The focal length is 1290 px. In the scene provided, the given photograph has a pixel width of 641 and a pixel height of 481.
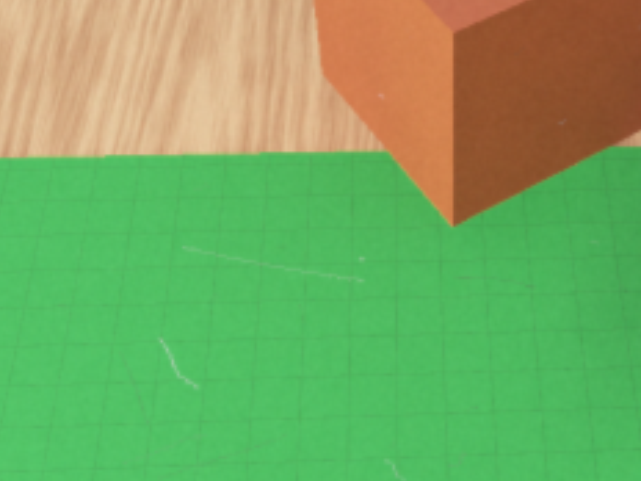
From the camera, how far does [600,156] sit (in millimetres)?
263

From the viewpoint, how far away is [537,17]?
22.3cm

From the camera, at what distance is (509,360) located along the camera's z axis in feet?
0.768

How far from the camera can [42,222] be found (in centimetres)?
26.3

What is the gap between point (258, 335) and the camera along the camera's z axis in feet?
0.795

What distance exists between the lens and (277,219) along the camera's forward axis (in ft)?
0.851

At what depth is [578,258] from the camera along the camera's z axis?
0.812ft

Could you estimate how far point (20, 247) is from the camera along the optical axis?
0.260 meters
